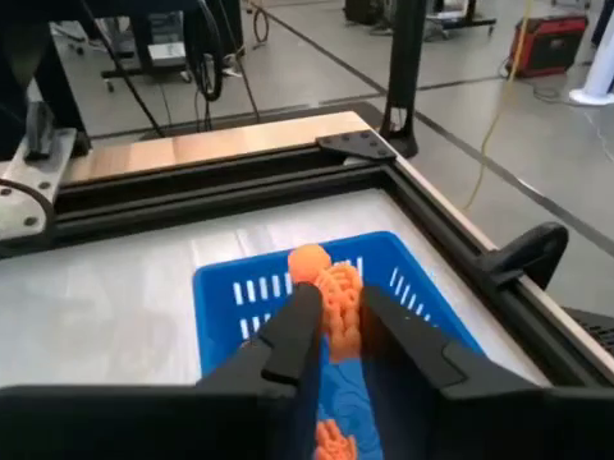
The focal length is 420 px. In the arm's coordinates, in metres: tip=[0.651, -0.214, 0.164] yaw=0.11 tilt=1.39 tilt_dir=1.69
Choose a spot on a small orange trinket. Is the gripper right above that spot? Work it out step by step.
Small orange trinket: pixel (325, 291)
Where the gripper would land: (339, 302)
Offset right in the image ≈ -0.003 m
Offset up in the image ≈ -0.003 m
Image right, in the arm's axes = (cos(yaw), sin(yaw)) = (cos(0.11), sin(0.11)) = (0.994, 0.110)
Image up, in the arm's axes = (-sin(yaw), cos(yaw)) = (-0.110, 0.994)
Move = offset right · image right + offset up · image up = -0.003 · (0.994, 0.110) + (-0.003) · (-0.110, 0.994) = (-0.003, -0.003) m
New position = tip + move = (0.651, -0.214) + (-0.003, -0.003) = (0.648, -0.217) m
Distance to move = √((-0.003)² + (-0.003)²) = 0.004 m
Lined up (within 0.02 m)? 0.004 < 0.02, so yes
